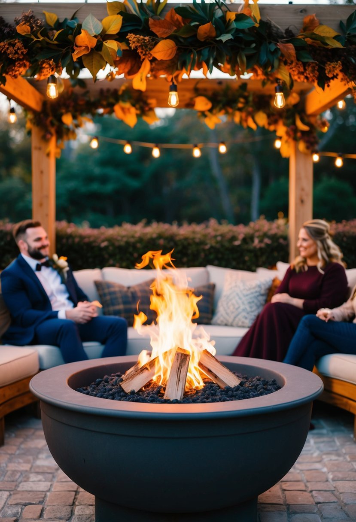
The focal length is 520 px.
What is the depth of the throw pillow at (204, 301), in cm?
442.2
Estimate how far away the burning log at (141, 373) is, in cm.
226.2
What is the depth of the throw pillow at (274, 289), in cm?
443.4
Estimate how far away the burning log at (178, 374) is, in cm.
217.8
